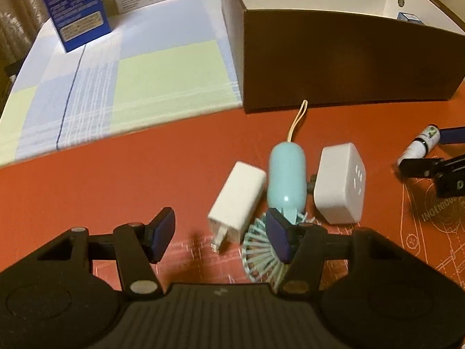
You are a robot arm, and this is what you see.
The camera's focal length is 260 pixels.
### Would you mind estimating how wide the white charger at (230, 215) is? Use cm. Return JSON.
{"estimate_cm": 2.9}

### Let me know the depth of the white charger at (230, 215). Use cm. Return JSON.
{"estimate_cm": 17.3}

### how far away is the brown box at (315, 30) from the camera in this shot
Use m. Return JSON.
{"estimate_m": 0.193}

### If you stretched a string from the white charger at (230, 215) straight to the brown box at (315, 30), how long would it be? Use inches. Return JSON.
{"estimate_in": 6.5}

